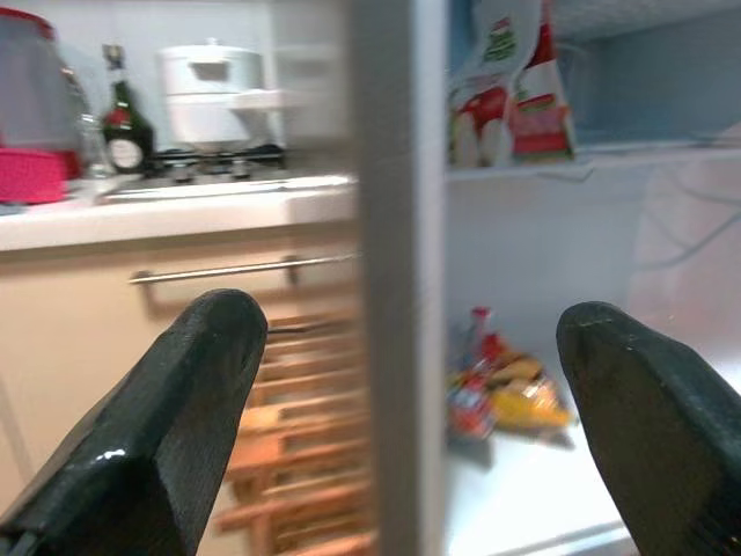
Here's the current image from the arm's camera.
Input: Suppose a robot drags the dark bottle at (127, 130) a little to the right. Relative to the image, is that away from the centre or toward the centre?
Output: toward the centre
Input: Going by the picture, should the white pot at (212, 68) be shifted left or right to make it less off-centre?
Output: right
